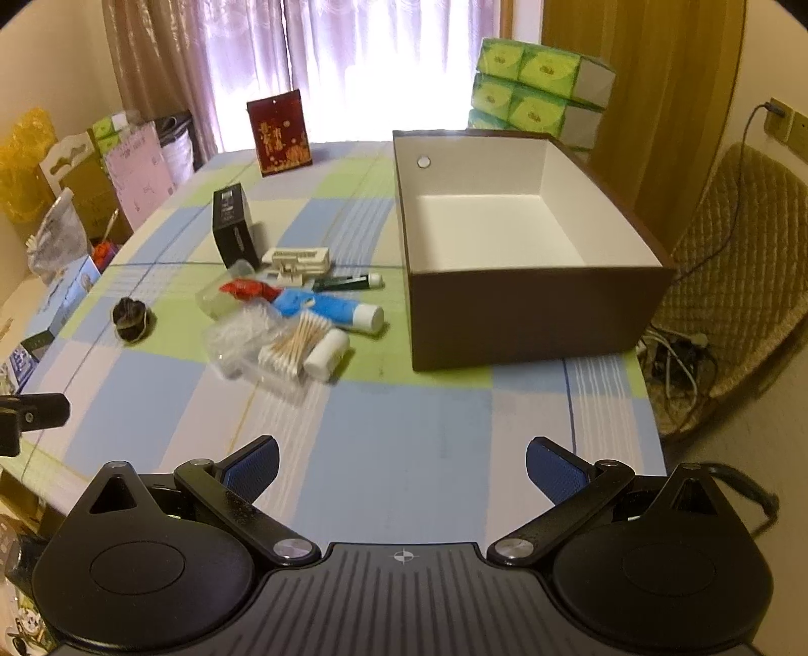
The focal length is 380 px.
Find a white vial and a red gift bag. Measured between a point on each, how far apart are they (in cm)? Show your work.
White vial: at (327, 348), depth: about 34.5 cm
Red gift bag: at (279, 132), depth: about 58.8 cm
Offset across the image: about 42.9 cm
Depth offset = 58.8 - 34.5 = 24.3 cm
Distance = sqrt(offset across the image^2 + depth offset^2) = sqrt(42.9^2 + 24.3^2) = 49.3 cm
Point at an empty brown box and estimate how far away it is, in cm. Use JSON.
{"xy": [530, 313], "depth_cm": 30.0}
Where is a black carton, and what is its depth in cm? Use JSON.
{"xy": [234, 225], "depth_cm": 41.2}
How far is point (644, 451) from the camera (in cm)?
28.4
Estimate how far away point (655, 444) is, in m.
0.287
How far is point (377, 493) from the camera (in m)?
0.280
